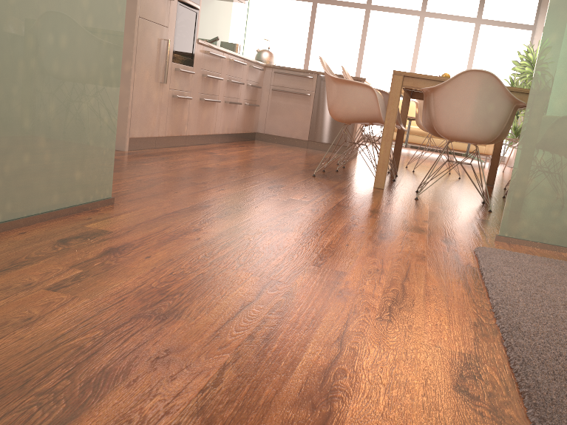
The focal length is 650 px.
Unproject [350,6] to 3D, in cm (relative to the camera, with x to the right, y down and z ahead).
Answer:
(127, -386, 1255)

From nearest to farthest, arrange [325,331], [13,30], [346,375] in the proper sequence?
[346,375], [325,331], [13,30]

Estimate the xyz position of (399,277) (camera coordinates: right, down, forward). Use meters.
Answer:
(0.37, 0.21, 2.08)

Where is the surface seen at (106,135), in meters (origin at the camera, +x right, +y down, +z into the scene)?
(-0.67, -0.29, 2.51)

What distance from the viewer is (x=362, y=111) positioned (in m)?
4.71

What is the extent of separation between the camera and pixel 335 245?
246 cm

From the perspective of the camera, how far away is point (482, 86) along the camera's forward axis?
13.3ft

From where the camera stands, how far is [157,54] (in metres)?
4.91

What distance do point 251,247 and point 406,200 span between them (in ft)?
7.05

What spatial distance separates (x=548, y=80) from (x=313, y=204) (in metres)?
1.27

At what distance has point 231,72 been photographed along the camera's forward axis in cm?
668

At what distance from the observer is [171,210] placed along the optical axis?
2689 millimetres

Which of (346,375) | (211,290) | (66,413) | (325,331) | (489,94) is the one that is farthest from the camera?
(489,94)

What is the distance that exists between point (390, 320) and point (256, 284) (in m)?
0.39

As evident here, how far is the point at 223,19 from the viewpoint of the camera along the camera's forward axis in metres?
8.33

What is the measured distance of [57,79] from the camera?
2144mm

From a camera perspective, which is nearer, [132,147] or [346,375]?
[346,375]

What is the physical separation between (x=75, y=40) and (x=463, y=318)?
4.99 feet

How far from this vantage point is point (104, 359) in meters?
1.16

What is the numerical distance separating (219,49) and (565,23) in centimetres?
379

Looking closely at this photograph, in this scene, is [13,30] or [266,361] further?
[13,30]

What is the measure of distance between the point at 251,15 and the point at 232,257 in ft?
26.5

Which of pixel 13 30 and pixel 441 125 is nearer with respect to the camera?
pixel 13 30
